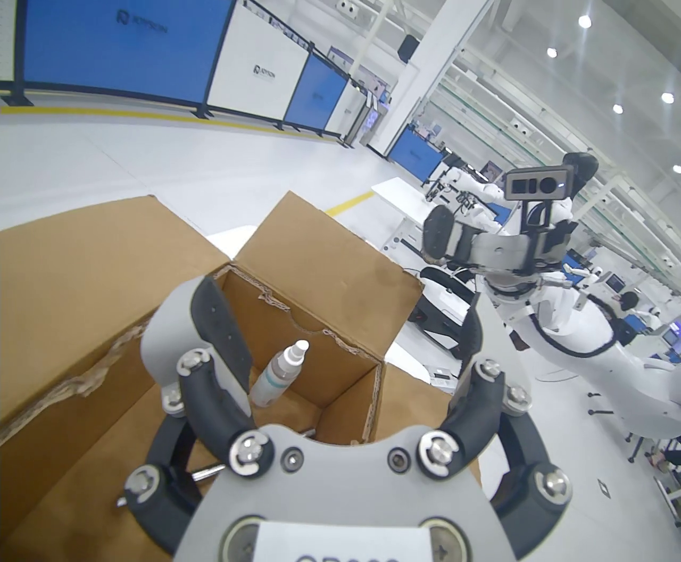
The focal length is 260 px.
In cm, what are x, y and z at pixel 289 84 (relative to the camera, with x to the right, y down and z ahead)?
(-77.1, -259.8, 326.8)

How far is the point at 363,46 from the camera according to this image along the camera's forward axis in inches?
236.81

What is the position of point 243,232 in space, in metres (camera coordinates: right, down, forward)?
(-0.248, -0.116, 0.605)

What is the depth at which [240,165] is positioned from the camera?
2257mm

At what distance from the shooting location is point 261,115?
325.7 centimetres

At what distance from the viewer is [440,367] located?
1.679 meters

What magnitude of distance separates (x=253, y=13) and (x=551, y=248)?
3.356 m

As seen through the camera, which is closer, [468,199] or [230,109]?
[468,199]

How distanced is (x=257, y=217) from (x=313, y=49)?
2847 mm

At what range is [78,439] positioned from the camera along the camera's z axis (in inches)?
8.52

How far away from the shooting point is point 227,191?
6.089 feet

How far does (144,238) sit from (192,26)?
2853 millimetres

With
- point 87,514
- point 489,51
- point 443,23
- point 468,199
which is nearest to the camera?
point 87,514

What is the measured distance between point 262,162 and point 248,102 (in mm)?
1034

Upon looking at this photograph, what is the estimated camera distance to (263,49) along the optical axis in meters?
2.589

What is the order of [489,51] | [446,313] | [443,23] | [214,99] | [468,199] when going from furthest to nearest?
[489,51] → [443,23] → [214,99] → [446,313] → [468,199]

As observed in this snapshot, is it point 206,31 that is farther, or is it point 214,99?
point 214,99

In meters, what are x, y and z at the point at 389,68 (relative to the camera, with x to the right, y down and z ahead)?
(1.072, -5.543, 6.400)

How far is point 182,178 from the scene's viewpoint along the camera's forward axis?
5.487ft

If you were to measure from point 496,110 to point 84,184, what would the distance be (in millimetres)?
9427

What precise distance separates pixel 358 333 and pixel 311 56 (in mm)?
4183

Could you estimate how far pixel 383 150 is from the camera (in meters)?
6.306
